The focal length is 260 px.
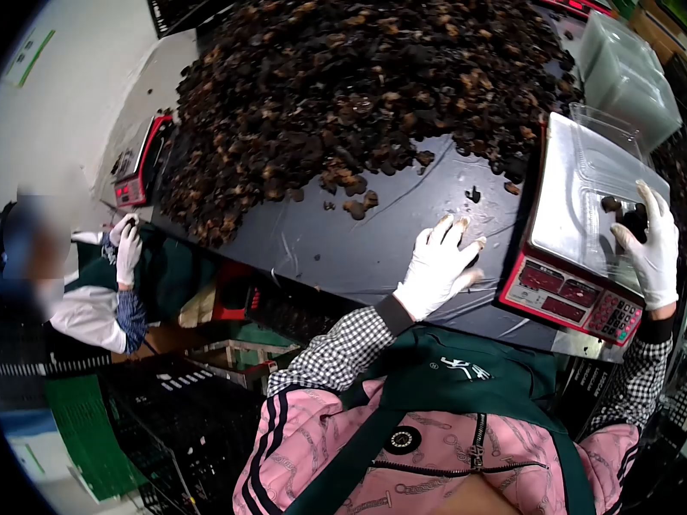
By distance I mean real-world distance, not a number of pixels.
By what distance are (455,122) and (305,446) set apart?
51.0cm

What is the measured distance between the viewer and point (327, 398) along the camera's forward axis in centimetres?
30.6

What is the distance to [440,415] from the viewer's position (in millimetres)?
204

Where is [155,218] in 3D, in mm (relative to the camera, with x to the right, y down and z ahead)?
(-615, -122, 689)

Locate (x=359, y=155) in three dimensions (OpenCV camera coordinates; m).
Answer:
(0.026, -0.177, 0.433)

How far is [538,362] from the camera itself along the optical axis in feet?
1.16

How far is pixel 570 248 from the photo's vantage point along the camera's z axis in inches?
9.91

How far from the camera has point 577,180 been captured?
0.25 m

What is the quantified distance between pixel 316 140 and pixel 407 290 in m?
0.30

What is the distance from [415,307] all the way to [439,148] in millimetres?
279

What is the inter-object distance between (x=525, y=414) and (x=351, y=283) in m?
0.35

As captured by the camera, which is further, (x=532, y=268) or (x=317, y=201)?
(x=317, y=201)

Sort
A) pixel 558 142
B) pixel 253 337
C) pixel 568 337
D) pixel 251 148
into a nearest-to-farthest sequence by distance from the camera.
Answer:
pixel 558 142, pixel 568 337, pixel 251 148, pixel 253 337

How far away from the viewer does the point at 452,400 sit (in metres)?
0.22

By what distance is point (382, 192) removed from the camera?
0.45 m

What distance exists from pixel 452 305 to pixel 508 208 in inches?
7.58

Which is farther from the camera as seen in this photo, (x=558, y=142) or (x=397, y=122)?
(x=397, y=122)

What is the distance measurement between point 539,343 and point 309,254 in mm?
449

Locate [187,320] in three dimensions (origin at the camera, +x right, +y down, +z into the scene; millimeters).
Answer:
(-613, 247, 879)

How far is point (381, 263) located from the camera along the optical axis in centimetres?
44.6

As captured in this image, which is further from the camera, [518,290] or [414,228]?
[414,228]

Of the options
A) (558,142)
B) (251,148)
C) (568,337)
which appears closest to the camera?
(558,142)

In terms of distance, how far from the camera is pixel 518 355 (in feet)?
1.20
